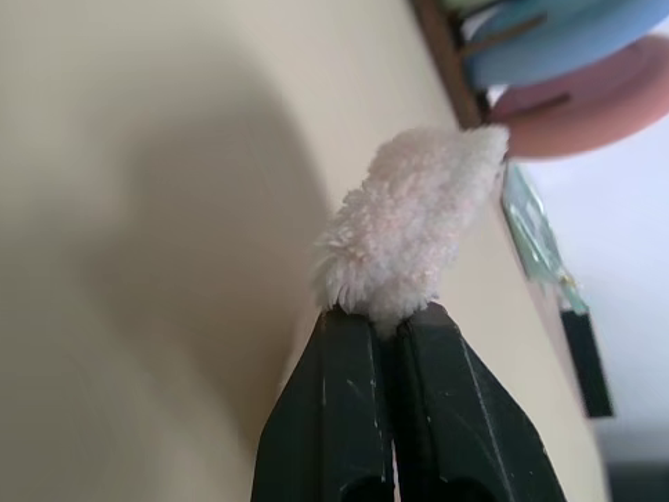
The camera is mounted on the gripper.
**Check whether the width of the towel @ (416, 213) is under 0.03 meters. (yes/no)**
yes

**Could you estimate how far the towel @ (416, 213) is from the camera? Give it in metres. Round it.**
0.09 meters

